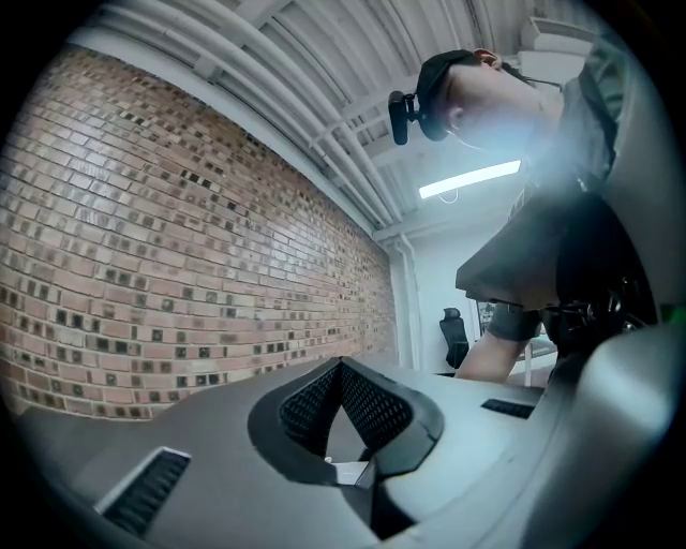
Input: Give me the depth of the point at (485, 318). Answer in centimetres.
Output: 207.6 cm.
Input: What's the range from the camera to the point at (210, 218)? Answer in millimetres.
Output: 671 mm.
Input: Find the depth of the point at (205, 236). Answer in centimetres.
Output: 63.7 cm.
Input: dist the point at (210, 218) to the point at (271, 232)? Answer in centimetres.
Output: 38.8 cm.
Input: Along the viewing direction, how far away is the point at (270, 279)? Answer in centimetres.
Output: 91.3 cm.
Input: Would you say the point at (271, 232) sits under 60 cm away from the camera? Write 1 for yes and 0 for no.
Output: 0
